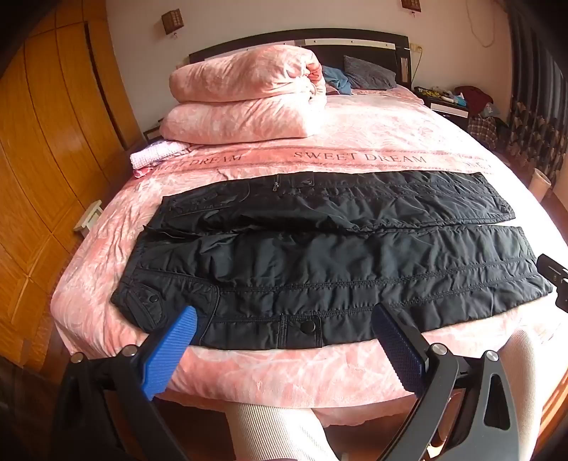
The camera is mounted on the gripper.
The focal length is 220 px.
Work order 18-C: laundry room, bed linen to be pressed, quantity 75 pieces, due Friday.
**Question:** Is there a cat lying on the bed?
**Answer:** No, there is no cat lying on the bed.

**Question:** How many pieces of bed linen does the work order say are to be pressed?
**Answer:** The work order says 75 pieces of bed linen are to be pressed.

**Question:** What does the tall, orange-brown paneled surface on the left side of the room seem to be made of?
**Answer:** Varnished wood

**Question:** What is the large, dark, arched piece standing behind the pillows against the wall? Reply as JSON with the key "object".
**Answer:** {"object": "headboard"}

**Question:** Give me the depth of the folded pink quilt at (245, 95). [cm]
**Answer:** Maybe 64 centimetres.

